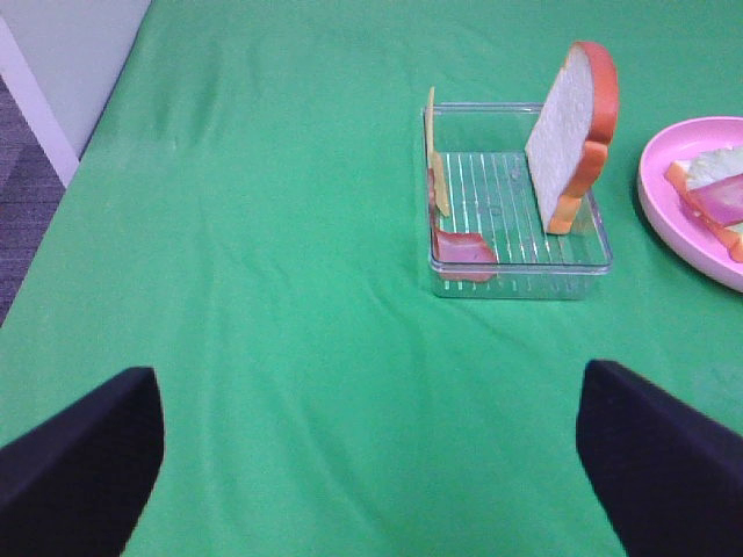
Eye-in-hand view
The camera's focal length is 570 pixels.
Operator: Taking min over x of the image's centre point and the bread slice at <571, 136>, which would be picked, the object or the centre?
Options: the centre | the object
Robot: the centre
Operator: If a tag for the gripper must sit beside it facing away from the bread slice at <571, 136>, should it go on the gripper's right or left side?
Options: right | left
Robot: left
